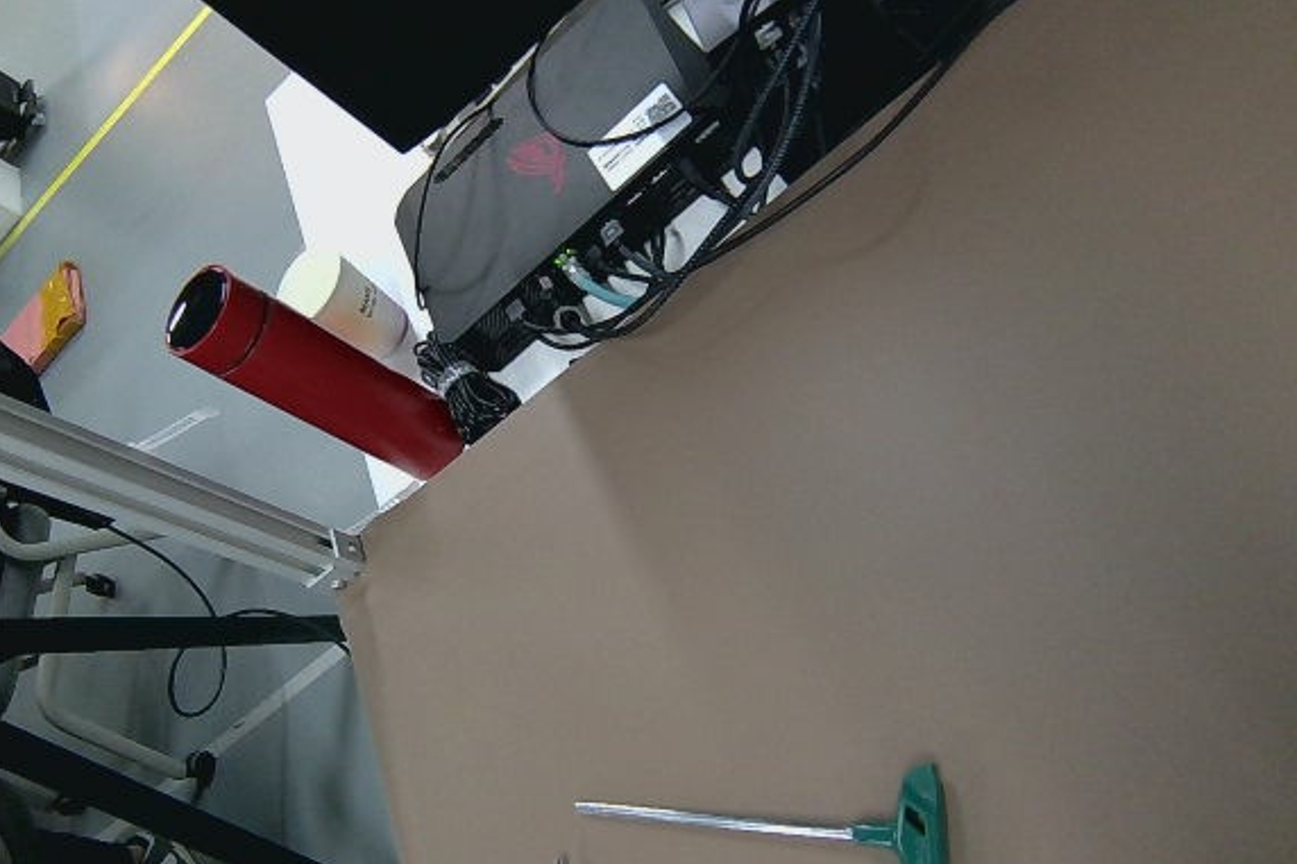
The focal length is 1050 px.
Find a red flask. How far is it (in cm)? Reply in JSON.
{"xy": [311, 363], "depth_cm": 69.4}
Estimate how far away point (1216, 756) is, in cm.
39.8
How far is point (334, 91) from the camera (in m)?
0.645
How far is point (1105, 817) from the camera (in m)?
0.412
